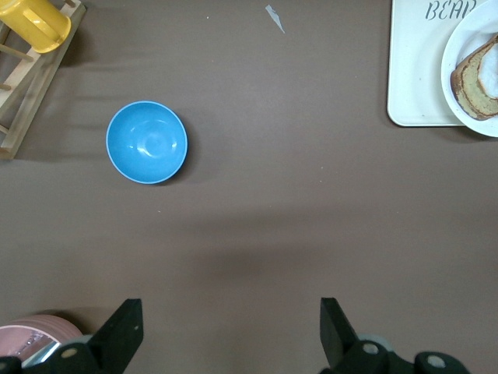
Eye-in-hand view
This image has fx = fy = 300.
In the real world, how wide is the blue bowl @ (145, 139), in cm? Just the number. 13.1
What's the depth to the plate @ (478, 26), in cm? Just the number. 51.6
